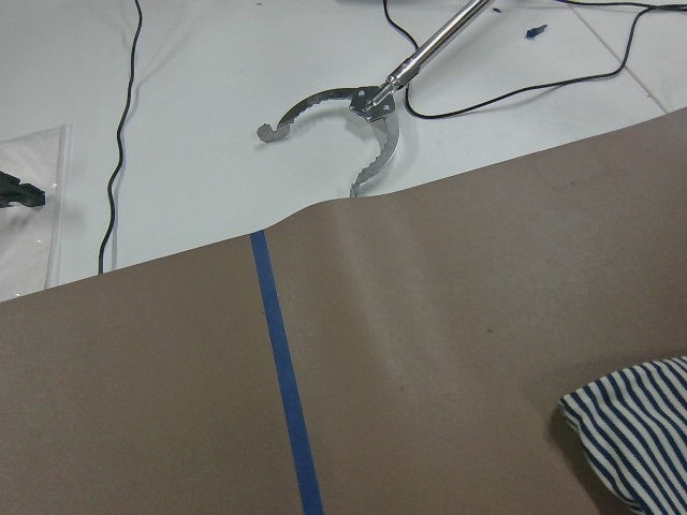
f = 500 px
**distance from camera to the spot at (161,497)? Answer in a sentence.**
Looking through the camera, the spot at (161,497) is about 10.4 in away.

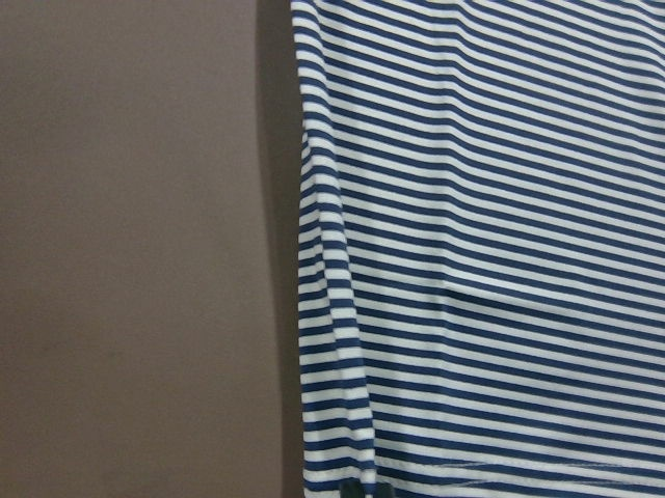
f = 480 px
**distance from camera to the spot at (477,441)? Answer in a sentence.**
Looking through the camera, the spot at (477,441) is about 7.6 in away.

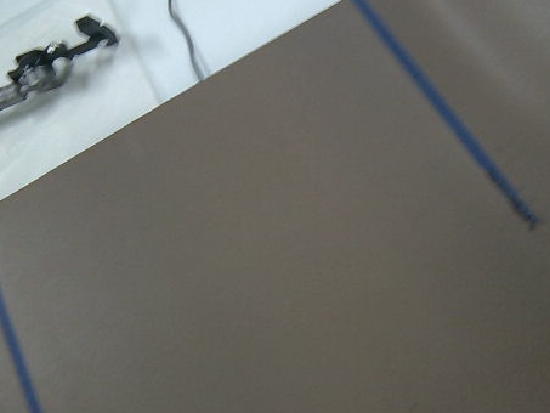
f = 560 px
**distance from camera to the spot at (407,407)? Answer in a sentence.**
Looking through the camera, the spot at (407,407) is about 15.0 in away.

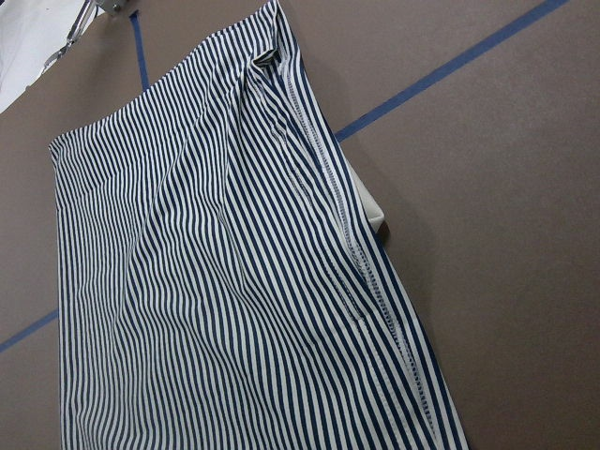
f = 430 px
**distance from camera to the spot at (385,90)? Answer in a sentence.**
Looking through the camera, the spot at (385,90) is about 13.2 in away.

